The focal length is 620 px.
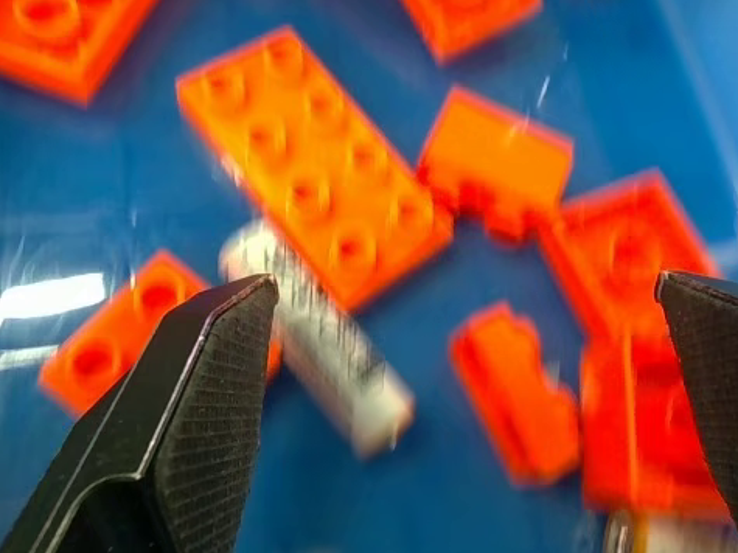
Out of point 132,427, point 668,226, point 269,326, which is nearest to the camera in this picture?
point 132,427

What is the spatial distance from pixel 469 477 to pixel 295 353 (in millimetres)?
43

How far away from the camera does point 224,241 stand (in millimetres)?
132

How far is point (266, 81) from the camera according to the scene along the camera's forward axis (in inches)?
5.38

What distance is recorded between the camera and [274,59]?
0.139 m

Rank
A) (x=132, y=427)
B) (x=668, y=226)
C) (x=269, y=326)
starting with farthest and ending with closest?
(x=668, y=226) > (x=269, y=326) > (x=132, y=427)

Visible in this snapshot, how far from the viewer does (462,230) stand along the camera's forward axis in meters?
0.140

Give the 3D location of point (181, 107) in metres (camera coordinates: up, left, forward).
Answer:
(0.039, 0.044, 0.141)

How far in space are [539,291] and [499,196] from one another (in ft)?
0.078

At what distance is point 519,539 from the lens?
0.398ft

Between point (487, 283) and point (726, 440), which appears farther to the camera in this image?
point (487, 283)

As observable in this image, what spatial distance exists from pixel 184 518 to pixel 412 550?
0.067m

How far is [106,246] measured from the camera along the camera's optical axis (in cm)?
13.0

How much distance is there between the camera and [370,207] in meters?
0.128

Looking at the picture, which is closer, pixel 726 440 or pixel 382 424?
pixel 726 440

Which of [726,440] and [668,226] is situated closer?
[726,440]

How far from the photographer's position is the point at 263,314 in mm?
96

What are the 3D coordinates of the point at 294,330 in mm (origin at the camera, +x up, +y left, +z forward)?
(-10, 14, 119)

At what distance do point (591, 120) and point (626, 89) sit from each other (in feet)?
0.050

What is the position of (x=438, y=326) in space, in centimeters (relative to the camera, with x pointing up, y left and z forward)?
(-1.1, -1.5, 13.3)

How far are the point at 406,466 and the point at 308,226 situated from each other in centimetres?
5.2

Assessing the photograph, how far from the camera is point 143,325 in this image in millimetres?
115

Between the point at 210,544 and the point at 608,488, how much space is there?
2.92 inches
